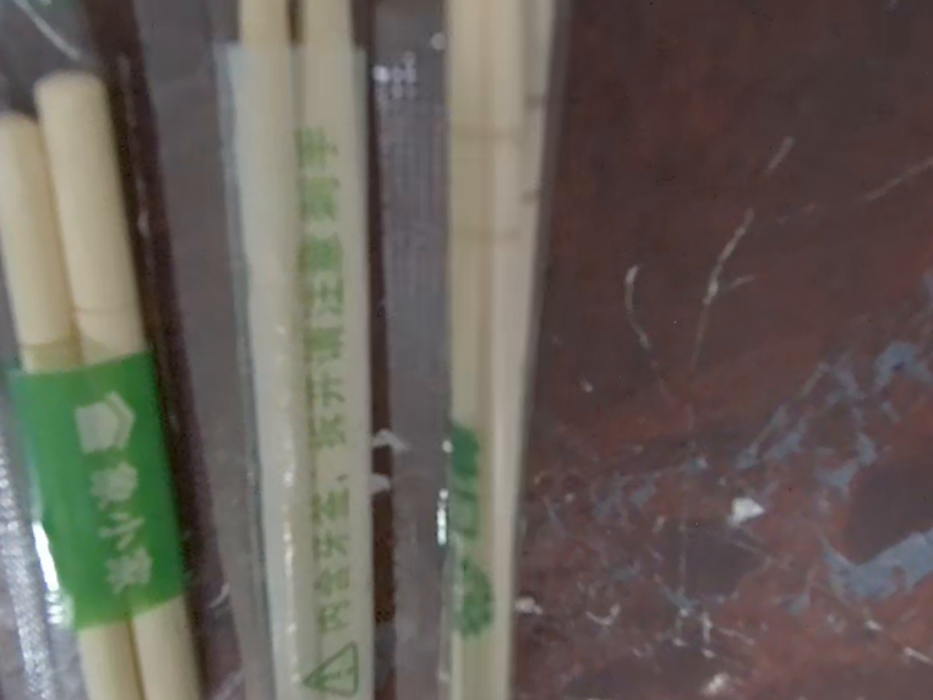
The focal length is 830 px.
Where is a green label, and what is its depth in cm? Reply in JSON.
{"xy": [89, 413], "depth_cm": 8.1}
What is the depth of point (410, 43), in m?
0.08
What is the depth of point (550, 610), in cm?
10.4
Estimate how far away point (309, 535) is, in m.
0.09
